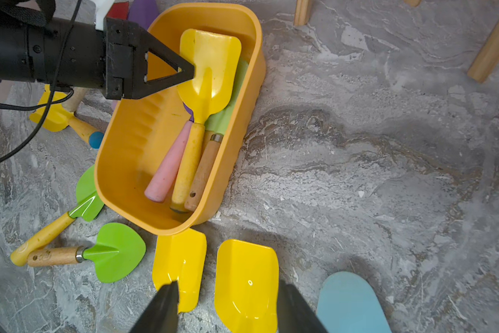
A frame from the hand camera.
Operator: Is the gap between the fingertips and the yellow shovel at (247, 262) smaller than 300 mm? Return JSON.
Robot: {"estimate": true}
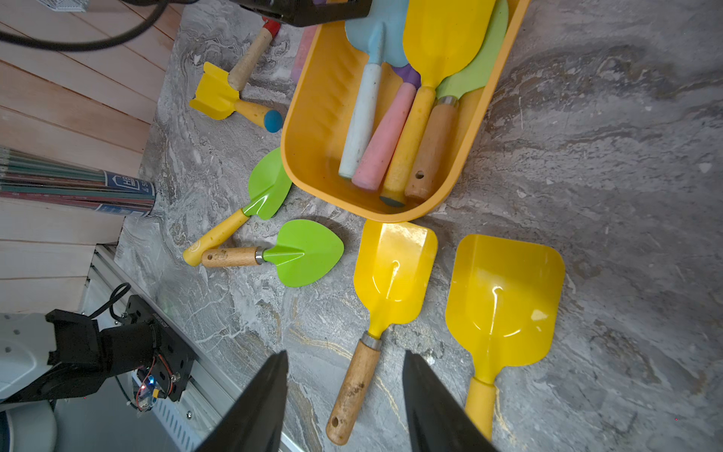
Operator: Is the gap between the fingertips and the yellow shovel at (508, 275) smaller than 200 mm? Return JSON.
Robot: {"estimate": true}
